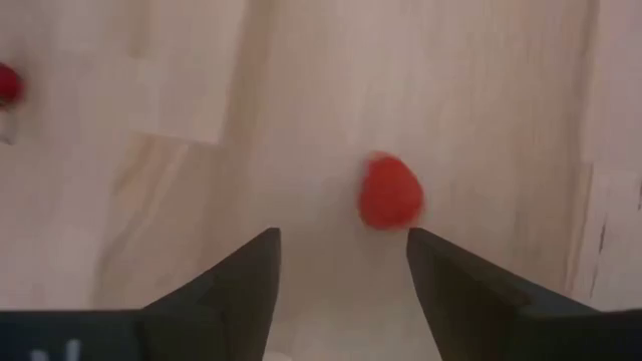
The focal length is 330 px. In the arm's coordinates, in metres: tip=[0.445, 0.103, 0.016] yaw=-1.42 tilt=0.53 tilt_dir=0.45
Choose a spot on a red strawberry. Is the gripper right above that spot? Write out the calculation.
Red strawberry: pixel (391, 197)
Where the gripper would land: (354, 236)
Offset right in the image: about 0.014 m
Offset up in the image: about 0.014 m
Image right, in the arm's axes = (cos(yaw), sin(yaw)) = (cos(-1.42), sin(-1.42)) = (0.150, -0.989)
Image up, in the arm's axes = (-sin(yaw), cos(yaw)) = (0.989, 0.150)
Move = offset right * image right + offset up * image up = 0.014 * (0.150, -0.989) + 0.014 * (0.989, 0.150) = (0.016, -0.012) m
New position = tip + move = (0.445, 0.103) + (0.016, -0.012) = (0.461, 0.091) m
Length of the move = sqrt(0.016^2 + (-0.012)^2) = 0.02000 m
Lined up (within 0.02 m)? 0.02000 >= 0.02, so no
